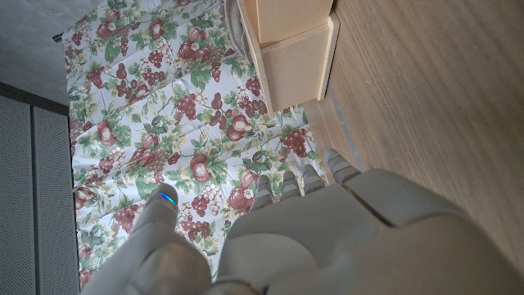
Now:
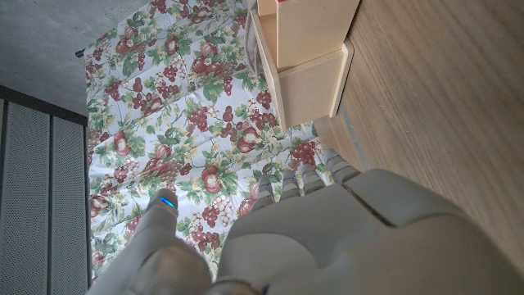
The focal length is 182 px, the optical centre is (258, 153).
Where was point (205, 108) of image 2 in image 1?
[193, 95]
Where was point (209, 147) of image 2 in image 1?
[197, 135]
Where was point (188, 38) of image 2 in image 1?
[174, 21]
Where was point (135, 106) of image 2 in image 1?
[119, 94]
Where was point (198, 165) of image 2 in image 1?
[186, 154]
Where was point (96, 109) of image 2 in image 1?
[77, 97]
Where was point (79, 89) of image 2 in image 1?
[59, 77]
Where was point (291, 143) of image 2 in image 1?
[281, 131]
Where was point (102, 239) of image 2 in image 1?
[89, 231]
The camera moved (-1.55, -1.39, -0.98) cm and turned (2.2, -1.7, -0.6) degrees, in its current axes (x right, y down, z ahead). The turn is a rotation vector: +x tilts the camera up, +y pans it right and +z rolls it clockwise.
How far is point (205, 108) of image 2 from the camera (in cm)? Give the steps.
In image 1: (193, 95)
Lens distortion: small, but non-square pixels can throw off triangulation
Depth by eye ≈ 70.0 cm
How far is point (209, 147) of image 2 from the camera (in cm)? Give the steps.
In image 1: (197, 135)
Lens distortion: small
Corrected for the turn = (197, 135) rotated by (-2.2, 1.7, 0.6) degrees = (203, 142)
Shift in x = 203 - 209 = -6 px, too small to triangulate
Depth by eye ≈ 66.4 cm
